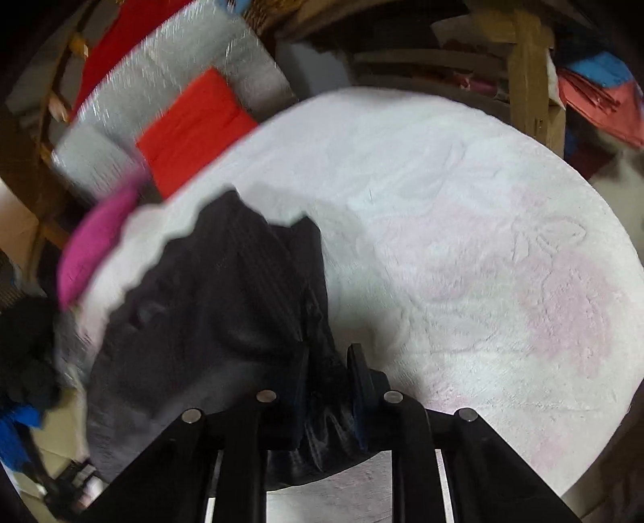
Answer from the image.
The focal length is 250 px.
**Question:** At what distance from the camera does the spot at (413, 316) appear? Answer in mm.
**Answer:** 145 mm

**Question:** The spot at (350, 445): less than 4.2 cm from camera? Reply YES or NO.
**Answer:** NO

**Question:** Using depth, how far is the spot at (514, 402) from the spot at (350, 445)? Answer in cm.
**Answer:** 9.5 cm

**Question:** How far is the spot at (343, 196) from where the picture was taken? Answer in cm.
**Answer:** 22.3 cm

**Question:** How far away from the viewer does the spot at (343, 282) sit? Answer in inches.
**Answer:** 7.0 in

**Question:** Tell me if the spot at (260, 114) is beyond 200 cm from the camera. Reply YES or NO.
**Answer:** NO

